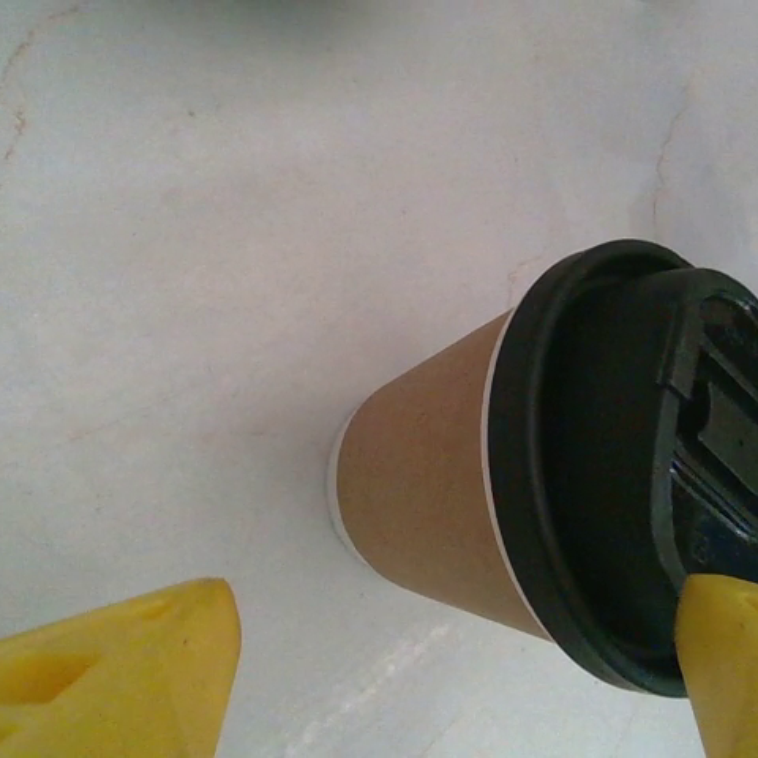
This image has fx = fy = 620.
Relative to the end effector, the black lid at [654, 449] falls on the right.
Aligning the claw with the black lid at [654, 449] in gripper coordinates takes 3.0 cm to the right and 2.1 cm up.
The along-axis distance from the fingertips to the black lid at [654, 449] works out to 1.2 cm.
